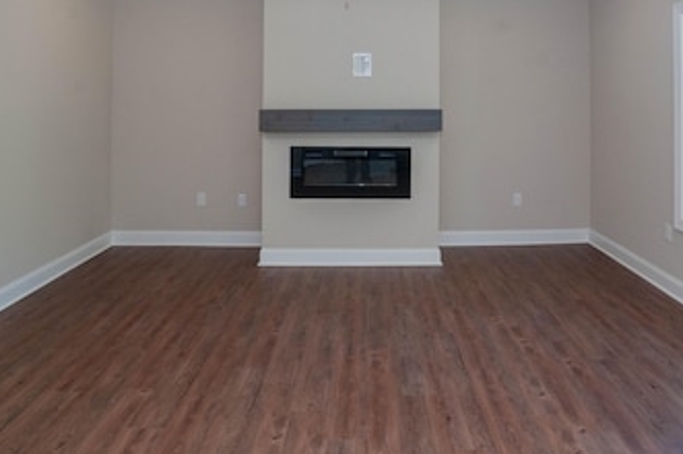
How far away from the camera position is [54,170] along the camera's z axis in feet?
15.8

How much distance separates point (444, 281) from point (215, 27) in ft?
11.3

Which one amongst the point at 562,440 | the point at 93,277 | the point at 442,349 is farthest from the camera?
the point at 93,277

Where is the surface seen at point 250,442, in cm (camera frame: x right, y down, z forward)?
(-36, 89, 252)

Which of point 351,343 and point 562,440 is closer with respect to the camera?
point 562,440

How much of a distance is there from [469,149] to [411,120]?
103 cm

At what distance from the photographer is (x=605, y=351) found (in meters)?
3.06

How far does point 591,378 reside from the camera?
9.15 feet

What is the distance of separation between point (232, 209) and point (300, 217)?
41.1 inches

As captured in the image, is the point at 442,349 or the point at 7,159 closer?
the point at 442,349

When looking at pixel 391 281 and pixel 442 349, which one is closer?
pixel 442 349

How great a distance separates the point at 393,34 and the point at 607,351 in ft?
10.3

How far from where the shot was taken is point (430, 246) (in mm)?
4887

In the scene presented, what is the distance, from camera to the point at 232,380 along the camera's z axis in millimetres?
3056

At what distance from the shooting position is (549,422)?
246 centimetres

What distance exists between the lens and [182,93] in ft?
18.2

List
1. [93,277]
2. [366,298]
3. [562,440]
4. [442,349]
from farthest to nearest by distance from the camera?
[93,277]
[366,298]
[442,349]
[562,440]

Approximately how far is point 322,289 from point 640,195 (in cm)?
283

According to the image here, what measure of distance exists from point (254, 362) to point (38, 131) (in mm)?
2762

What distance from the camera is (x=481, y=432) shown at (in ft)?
7.99

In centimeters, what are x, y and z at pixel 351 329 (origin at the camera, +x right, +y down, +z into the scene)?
(10, 64, 362)

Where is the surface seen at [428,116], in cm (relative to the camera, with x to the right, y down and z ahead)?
(80, -101, 457)

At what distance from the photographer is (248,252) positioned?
5.52 meters
